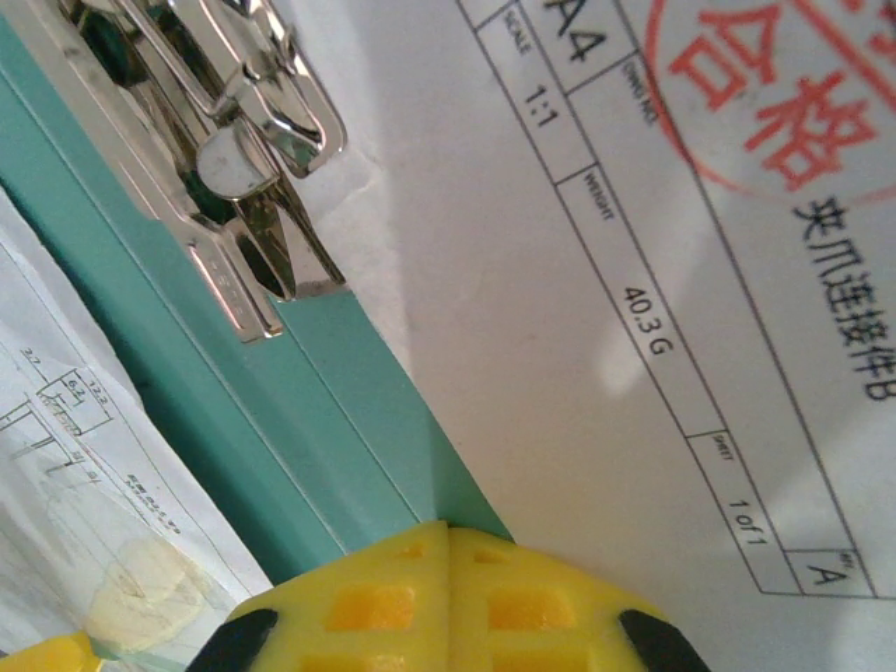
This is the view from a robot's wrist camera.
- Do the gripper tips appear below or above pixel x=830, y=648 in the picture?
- The gripper tips appear above pixel x=830, y=648 in the picture.
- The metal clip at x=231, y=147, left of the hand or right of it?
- The metal clip at x=231, y=147? left.
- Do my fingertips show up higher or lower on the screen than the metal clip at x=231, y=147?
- The fingertips are lower in the photo.
